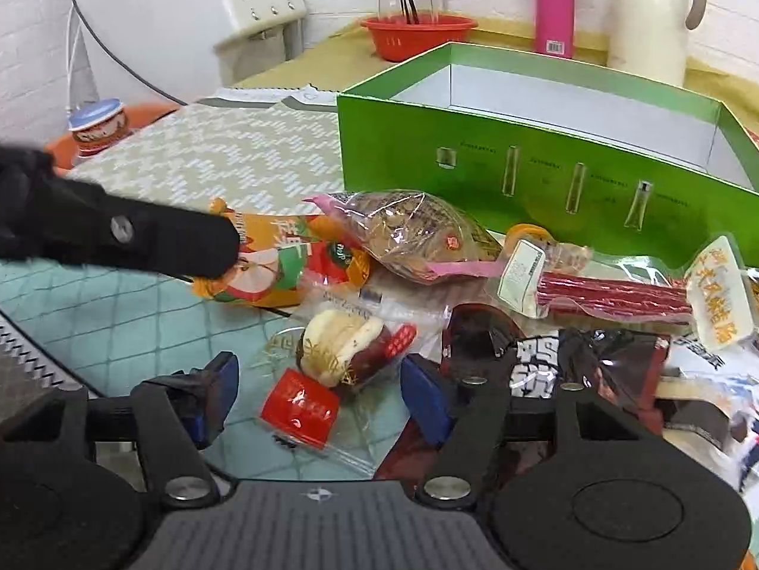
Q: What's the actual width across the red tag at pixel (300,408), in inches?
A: 1.0
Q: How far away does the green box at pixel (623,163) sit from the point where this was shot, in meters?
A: 0.176
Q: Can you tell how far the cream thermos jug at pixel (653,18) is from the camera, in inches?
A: 16.5
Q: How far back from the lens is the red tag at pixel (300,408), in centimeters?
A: 14.5
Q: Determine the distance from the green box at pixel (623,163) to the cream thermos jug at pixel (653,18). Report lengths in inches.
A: 19.1
